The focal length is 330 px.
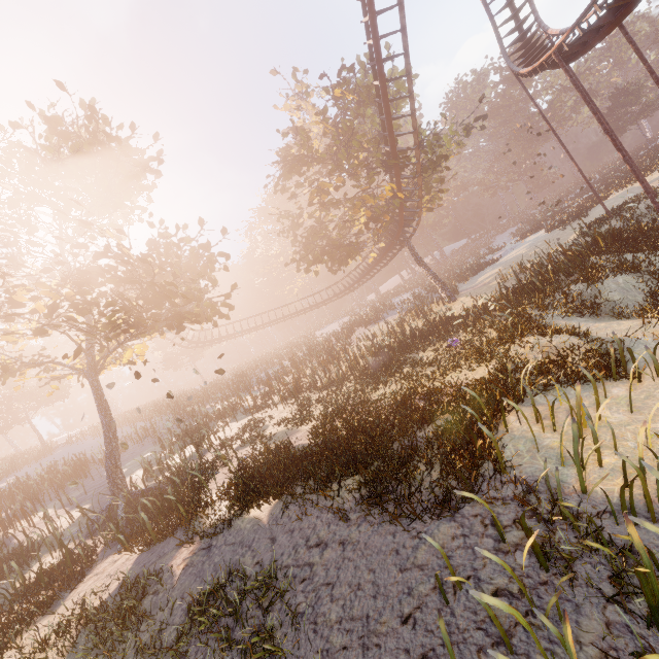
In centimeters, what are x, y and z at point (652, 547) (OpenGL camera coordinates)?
(359, -242, -366)

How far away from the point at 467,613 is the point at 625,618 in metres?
1.56

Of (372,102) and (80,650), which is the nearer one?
(80,650)

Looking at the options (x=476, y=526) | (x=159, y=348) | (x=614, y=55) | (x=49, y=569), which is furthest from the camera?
(x=614, y=55)

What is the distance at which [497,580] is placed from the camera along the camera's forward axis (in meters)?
4.03

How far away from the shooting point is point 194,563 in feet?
24.8

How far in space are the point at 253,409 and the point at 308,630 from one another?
16303 mm

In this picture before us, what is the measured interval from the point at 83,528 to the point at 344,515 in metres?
12.0

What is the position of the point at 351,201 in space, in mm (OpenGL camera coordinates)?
(1659, 9605, -24688)

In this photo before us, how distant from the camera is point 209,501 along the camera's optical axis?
10.3 meters

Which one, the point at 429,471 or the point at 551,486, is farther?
the point at 429,471

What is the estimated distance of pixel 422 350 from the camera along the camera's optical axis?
17.2 meters

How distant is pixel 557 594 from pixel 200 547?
26.2 ft

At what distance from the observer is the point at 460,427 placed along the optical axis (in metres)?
7.82

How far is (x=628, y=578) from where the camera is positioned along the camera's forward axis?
3.44m

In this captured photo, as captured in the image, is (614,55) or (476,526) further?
(614,55)

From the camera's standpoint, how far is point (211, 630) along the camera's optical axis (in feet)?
17.4

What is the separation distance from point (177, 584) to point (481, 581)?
6395mm

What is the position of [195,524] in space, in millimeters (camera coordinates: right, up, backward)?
(-3820, -5547, -9367)

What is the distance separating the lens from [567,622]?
2553 millimetres

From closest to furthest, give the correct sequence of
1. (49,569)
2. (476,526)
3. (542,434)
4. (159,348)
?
(476,526) → (542,434) → (49,569) → (159,348)

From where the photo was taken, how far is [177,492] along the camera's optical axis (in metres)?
11.2

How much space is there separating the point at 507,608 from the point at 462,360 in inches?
449
